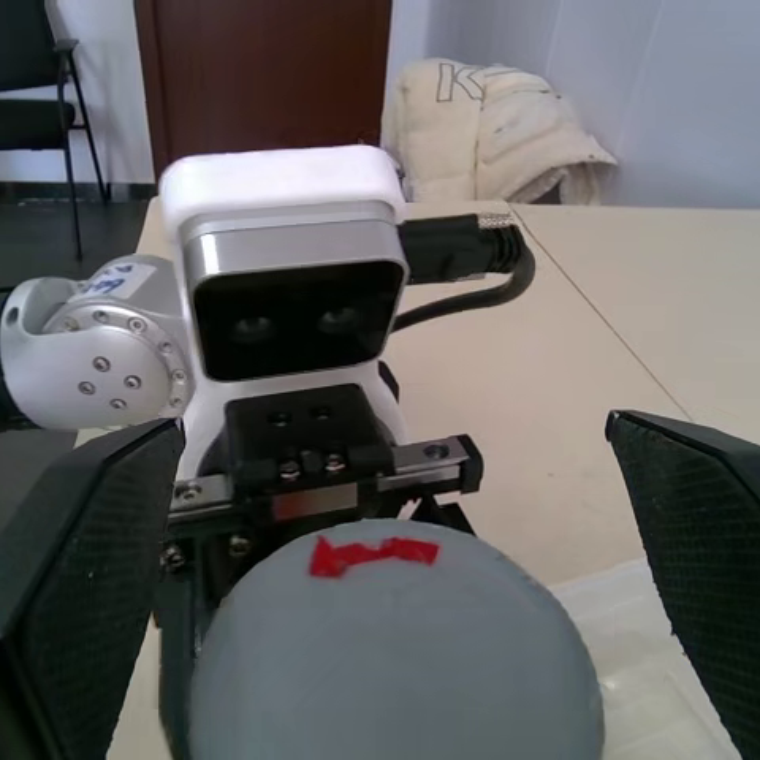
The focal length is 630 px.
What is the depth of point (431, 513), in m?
0.145
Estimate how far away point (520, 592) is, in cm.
8.5
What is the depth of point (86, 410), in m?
0.217
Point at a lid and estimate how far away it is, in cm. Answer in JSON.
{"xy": [393, 657], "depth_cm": 7.2}
